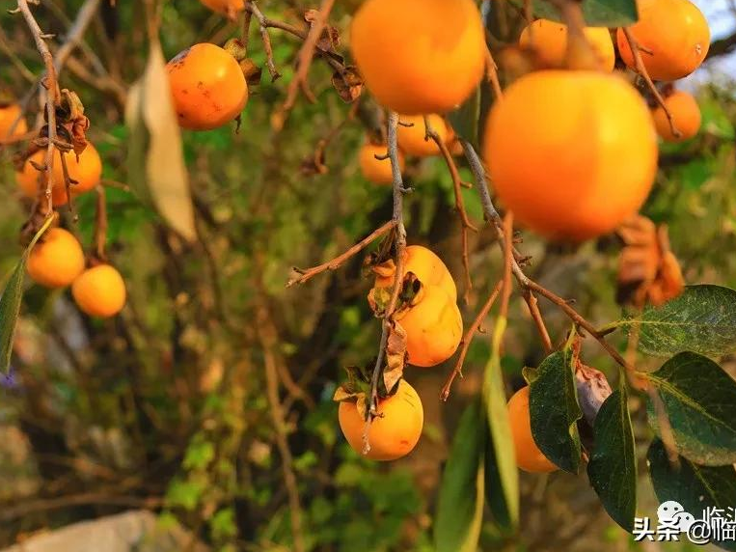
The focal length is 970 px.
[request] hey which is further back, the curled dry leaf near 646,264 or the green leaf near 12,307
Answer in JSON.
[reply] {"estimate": "green leaf"}
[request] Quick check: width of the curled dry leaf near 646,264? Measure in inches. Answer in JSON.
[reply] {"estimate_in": 1.0}
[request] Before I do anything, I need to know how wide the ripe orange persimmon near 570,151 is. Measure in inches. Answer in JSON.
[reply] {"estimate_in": 2.3}
